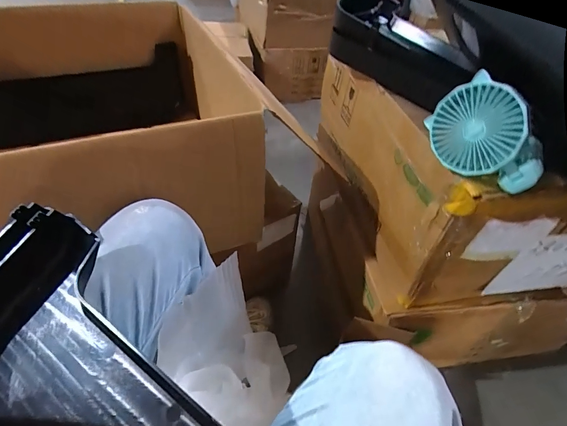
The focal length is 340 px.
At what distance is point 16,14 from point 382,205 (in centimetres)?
85.8

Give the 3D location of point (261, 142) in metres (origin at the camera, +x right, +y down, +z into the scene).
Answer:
(-0.027, -0.089, 0.429)

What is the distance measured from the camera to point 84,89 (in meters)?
0.813

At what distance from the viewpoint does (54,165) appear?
396 millimetres

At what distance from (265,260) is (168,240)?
1.488ft

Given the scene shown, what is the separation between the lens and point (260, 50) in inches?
56.73

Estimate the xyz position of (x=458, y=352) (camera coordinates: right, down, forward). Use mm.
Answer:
(356, 285, 697)

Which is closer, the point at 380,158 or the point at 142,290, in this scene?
the point at 142,290

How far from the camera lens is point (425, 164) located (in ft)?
1.543

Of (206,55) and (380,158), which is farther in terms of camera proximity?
(206,55)

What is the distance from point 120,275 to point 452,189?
397mm

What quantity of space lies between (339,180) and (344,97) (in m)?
0.169

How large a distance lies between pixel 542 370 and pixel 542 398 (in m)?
0.066

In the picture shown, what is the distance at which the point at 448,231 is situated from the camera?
45.7cm

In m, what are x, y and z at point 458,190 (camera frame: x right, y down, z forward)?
(0.212, -0.028, 0.416)

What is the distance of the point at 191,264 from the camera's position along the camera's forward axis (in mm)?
432

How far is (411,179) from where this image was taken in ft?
1.640

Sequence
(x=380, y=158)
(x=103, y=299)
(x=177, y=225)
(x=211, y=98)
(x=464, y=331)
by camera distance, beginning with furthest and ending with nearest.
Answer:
(x=211, y=98) → (x=464, y=331) → (x=380, y=158) → (x=177, y=225) → (x=103, y=299)

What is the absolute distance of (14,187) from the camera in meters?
0.398

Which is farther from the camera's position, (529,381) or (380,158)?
(529,381)

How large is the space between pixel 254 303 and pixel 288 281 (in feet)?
0.457

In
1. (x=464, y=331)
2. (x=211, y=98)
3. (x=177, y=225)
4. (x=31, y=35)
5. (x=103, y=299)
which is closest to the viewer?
(x=103, y=299)

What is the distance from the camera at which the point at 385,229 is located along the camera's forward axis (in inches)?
23.39
